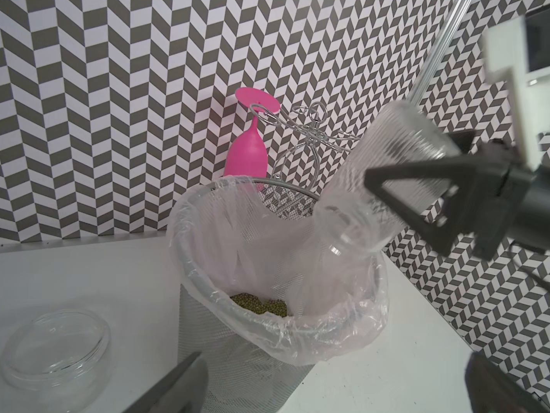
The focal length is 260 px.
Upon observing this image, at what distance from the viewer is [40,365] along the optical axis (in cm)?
39.9

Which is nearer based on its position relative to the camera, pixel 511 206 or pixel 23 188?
pixel 511 206

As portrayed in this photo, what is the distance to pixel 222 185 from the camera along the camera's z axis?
345 millimetres

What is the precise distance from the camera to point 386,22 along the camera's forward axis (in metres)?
0.568

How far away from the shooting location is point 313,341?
0.690ft

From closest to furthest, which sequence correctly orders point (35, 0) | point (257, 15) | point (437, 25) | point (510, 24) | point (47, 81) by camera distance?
point (510, 24) < point (35, 0) < point (47, 81) < point (257, 15) < point (437, 25)

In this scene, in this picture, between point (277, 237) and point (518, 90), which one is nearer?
point (518, 90)

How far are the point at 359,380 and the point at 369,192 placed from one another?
430mm

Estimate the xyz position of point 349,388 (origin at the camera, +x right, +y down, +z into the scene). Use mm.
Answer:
(137, 313, 454)

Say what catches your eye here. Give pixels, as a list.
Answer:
- clear glass jar (407, 144)
- grey mesh bin (244, 366)

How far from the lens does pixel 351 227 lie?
223 mm

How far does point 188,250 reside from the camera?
0.251 m

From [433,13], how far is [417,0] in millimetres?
75

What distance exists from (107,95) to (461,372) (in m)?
0.865

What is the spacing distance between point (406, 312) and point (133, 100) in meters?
0.732

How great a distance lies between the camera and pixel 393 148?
0.180 m

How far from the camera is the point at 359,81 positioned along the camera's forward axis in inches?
24.84

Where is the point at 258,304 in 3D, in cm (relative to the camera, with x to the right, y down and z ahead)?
(-2.5, 15.8, 45.4)
